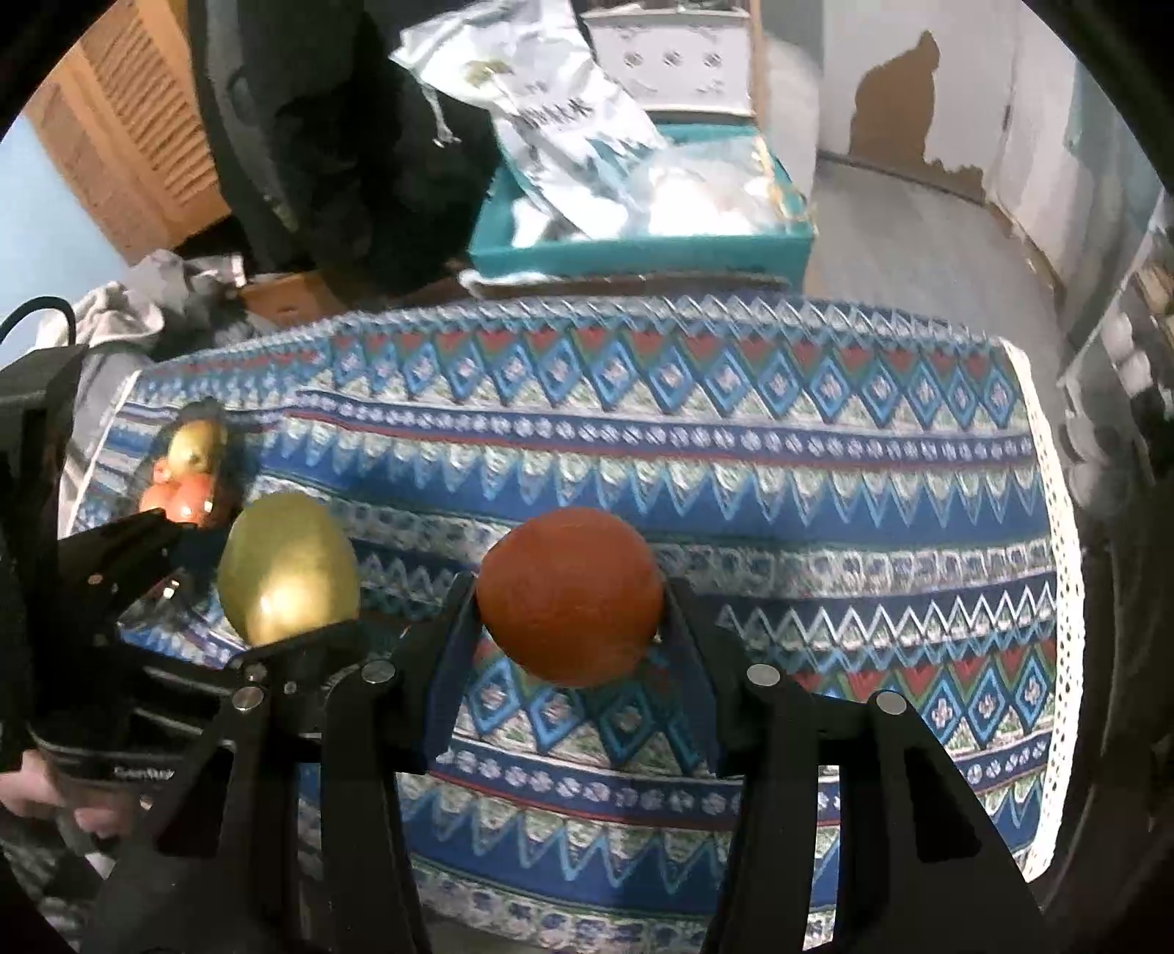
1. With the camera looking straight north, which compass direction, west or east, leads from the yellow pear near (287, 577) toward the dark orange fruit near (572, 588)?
east
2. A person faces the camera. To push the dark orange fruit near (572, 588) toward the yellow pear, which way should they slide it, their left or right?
right
